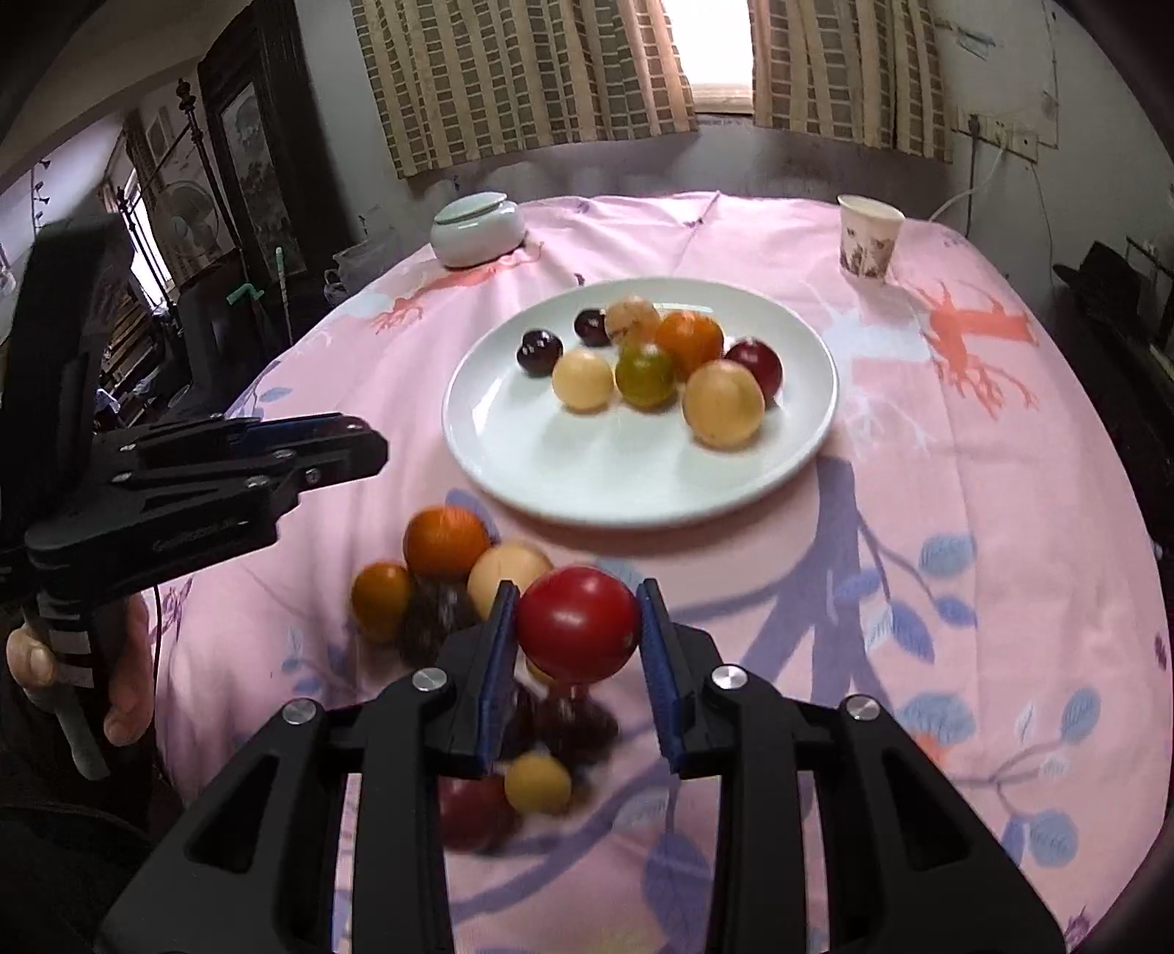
the depth move for the white oval plate at (629, 468) to reach the red tomato at (577, 624), relative to the camera, is closer
The red tomato at (577, 624), as compared with the paper cup, is found further to the left in the image.
Judged by distance to the camera, the red tomato at (577, 624) versus the paper cup is closer.
Moving the white oval plate at (629, 468) over to the paper cup requires a horizontal shift in the frame to the right.
Sliding the paper cup over to the white oval plate at (629, 468) would move it in the image in this vertical direction: down.
Sliding the white oval plate at (629, 468) over to the red tomato at (577, 624) would move it in the image in this vertical direction: down.
